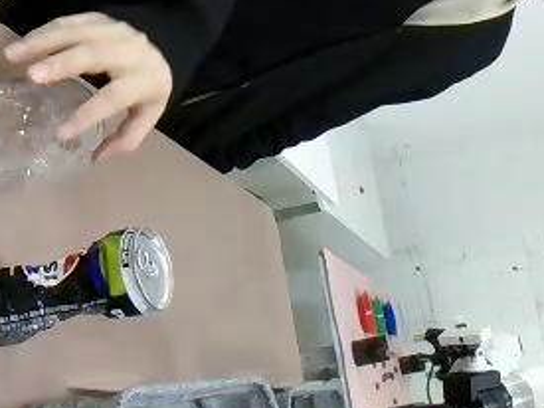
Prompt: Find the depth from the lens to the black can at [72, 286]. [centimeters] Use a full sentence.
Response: The black can at [72, 286] has a depth from the camera of 44.3 cm.

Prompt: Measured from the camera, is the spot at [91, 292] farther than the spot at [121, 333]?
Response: Nope

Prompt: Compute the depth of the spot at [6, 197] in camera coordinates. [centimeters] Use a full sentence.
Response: The spot at [6, 197] appears at a camera distance of 52.8 cm.

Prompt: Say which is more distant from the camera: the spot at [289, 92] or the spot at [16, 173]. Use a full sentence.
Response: In this photo, of the spot at [289, 92] and the spot at [16, 173], the more distant one is the spot at [289, 92].

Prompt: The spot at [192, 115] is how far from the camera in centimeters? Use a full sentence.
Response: From where the picture was taken, the spot at [192, 115] is about 92.8 cm away.

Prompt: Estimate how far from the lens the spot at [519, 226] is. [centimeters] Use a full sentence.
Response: The image puts the spot at [519, 226] at a depth of 338.8 cm.

